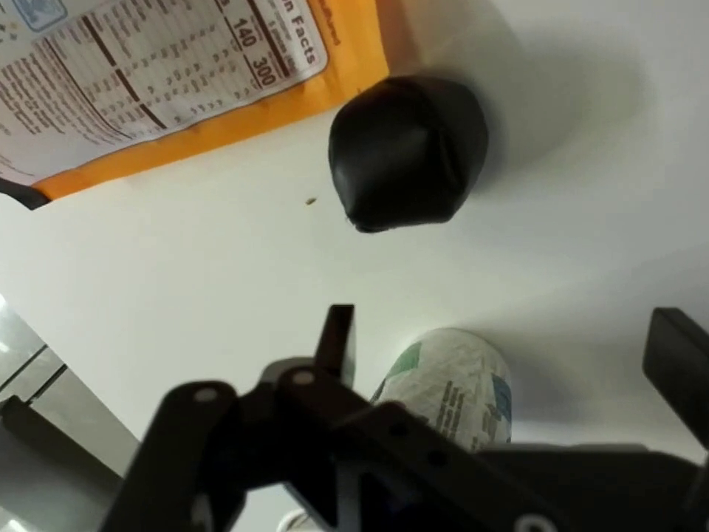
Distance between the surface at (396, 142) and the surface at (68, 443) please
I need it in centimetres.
roughly 125.5 centimetres

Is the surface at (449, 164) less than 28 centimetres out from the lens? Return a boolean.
true

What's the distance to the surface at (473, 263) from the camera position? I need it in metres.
About 0.242 metres.

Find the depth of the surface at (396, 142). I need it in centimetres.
Roughly 18.2 centimetres from the viewpoint.

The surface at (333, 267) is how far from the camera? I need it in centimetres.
That's 27.2 centimetres.

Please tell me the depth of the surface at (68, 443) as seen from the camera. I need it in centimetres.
The camera is 119.4 centimetres from the surface at (68, 443).

